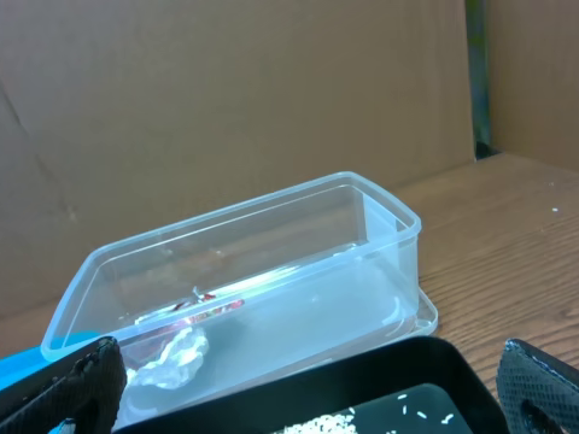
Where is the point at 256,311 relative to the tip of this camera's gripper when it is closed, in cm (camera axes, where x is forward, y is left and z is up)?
(21.4, 3.0, -4.0)

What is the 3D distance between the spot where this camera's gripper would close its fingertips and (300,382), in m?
0.216

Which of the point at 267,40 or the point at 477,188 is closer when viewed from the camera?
the point at 267,40

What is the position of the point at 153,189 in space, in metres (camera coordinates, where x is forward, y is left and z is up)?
(0.584, 0.198, 0.040)

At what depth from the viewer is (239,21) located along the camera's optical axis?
0.534 metres

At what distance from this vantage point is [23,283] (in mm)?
586

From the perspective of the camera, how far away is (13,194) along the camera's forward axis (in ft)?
1.778

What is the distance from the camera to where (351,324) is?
1.127ft

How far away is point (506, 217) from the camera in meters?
0.496

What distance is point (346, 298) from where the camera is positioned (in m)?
0.329

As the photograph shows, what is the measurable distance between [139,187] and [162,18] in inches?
9.07

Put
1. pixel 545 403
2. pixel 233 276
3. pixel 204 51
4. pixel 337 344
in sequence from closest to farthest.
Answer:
pixel 545 403
pixel 337 344
pixel 233 276
pixel 204 51

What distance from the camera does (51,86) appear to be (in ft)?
1.667

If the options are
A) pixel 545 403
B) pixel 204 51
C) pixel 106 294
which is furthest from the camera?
pixel 204 51

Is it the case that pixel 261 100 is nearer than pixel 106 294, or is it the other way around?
pixel 106 294

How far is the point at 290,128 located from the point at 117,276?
0.320 metres

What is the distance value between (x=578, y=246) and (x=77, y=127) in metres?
0.626

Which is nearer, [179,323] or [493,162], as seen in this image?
[179,323]

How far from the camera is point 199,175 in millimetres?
593

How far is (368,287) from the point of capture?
33.1cm

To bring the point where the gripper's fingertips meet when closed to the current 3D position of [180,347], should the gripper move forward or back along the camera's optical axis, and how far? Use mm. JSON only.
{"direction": "forward", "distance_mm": 210}

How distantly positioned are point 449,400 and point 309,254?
260 mm

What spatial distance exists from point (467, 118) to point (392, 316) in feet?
1.538

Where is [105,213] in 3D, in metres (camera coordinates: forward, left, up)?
(0.580, 0.266, 0.004)

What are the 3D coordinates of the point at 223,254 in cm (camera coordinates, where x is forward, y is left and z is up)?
(48.5, 8.0, -4.7)

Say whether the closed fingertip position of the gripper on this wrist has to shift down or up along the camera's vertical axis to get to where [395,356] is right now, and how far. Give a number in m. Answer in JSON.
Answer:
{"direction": "down", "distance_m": 0.071}

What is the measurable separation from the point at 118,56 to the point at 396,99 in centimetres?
41.2
